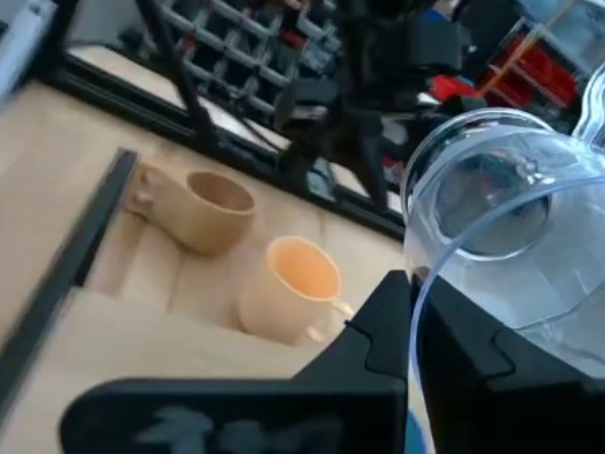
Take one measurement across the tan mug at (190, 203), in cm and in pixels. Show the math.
Actual size ≈ 8.4 cm
Edge pixels: (176, 240), (203, 172)
Size in the image = √((203 − 176)² + (240 − 172)²) = 73 px
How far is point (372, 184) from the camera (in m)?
0.346
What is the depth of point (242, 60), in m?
2.096
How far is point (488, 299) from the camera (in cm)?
15.1
